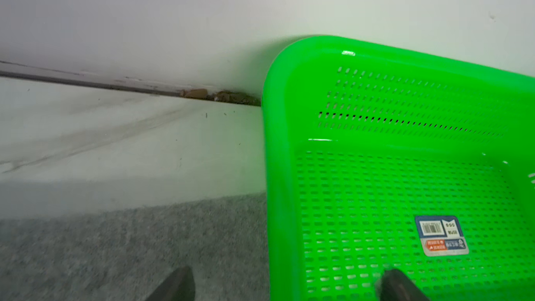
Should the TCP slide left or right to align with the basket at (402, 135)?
Right for the basket at (402, 135).

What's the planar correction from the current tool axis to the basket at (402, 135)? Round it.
Shift 12 centimeters right and 4 centimeters down.

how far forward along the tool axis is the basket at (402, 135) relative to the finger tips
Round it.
19 centimeters forward.

